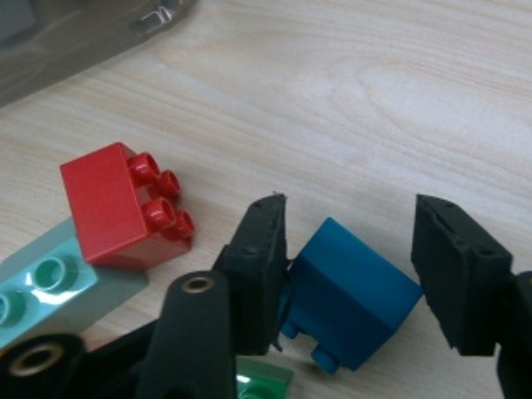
> Sweeping across the image from its left edge, which of the blue brick at column 353, row 291 or the mint brick at column 42, row 286 would the gripper draw level with first?
the mint brick
> From the camera's view, does putting your hand on the right side of the mint brick at column 42, row 286 and pushing move the mint brick at column 42, row 286 toward the red brick at column 122, row 208?
no
> With y measured upward from the image's bottom edge, which of the red brick at column 122, row 208 or the mint brick at column 42, row 286 comes first when sorting by y ascending?
the mint brick
> If the frame stays fixed, which way must the picture move to put the red brick at column 122, row 208 in the centre, left or right?
right
> Stitching this image onto the right end of a panorama, would the blue brick at column 353, row 291 sit nearer the stitch line than the far edge?
no
